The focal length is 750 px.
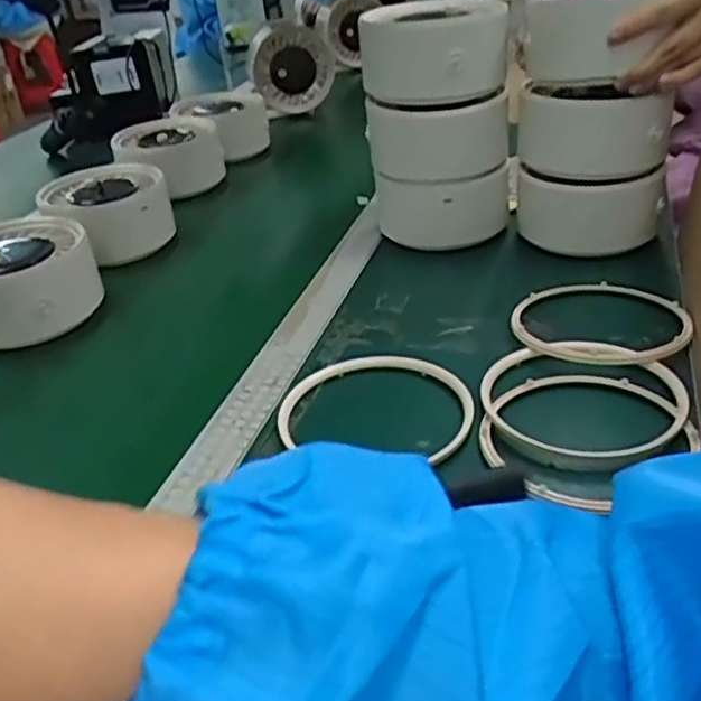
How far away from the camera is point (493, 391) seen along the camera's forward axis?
556 millimetres

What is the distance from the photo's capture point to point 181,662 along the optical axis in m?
0.162

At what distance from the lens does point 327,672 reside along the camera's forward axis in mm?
162

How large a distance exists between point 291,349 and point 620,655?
0.423m

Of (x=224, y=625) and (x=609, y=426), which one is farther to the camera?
(x=609, y=426)

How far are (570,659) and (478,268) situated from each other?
0.589 metres

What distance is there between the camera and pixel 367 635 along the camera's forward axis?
0.164 m

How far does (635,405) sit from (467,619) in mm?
388

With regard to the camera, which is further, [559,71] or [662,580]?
[559,71]

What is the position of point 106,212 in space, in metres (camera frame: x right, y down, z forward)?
(-0.264, -0.150, 0.813)

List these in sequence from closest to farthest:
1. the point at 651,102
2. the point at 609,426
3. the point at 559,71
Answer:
1. the point at 609,426
2. the point at 651,102
3. the point at 559,71

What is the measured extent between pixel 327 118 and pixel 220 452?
41.72 inches

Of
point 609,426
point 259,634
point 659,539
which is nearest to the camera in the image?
point 259,634

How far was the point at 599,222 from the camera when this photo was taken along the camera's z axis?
0.732 meters

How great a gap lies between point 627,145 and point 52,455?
64.0cm

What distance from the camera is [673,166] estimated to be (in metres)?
0.969

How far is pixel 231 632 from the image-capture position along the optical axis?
0.165 meters

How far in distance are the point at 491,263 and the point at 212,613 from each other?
63.2 cm

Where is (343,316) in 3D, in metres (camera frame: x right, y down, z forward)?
(-0.006, -0.030, 0.667)

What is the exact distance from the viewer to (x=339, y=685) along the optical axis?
0.161 m

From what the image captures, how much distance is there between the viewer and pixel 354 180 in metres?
1.324

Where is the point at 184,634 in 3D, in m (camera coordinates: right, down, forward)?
(-0.036, 0.061, 0.164)

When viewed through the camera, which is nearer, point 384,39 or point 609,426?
point 609,426
